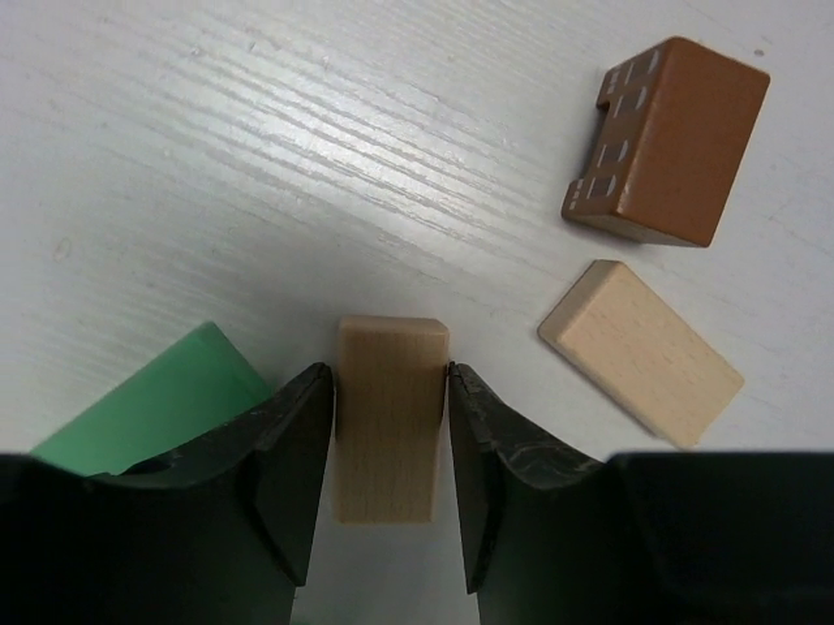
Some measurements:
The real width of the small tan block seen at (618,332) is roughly 1.2 in.
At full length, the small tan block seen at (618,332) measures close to 2.4 in.
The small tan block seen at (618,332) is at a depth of 5.8 in.
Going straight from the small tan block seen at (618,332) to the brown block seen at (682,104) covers 2.4 in.
